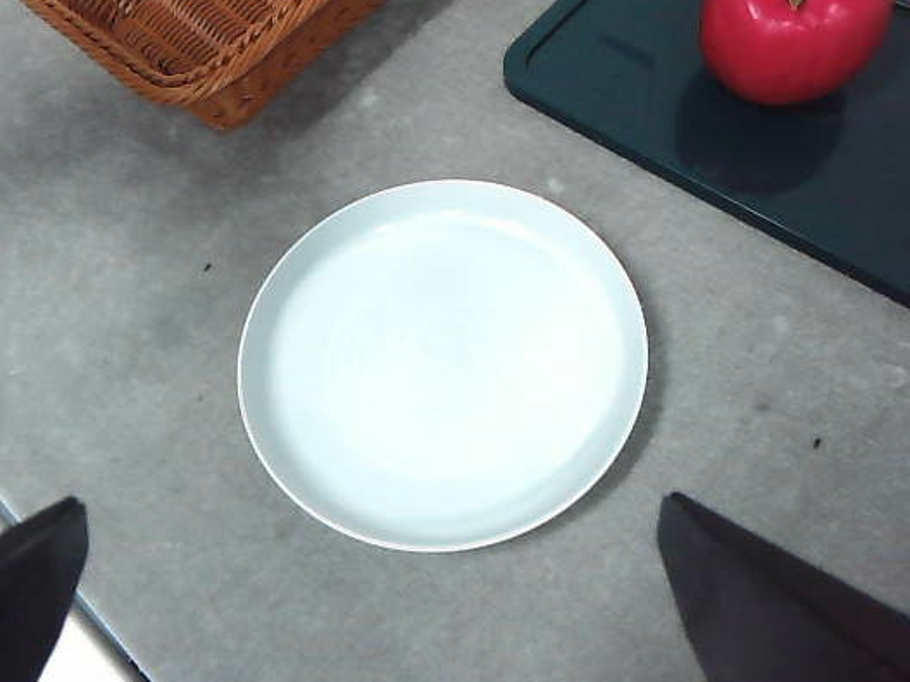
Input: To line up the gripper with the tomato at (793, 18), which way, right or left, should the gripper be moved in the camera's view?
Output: right
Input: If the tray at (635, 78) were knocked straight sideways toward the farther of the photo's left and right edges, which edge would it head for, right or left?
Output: left
